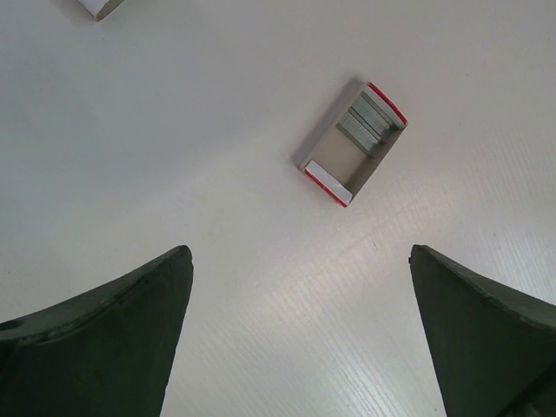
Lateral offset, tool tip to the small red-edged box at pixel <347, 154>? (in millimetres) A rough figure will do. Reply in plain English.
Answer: It's 29 mm right.
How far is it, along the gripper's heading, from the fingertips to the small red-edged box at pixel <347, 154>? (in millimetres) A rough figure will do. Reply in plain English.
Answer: Looks like 96 mm.
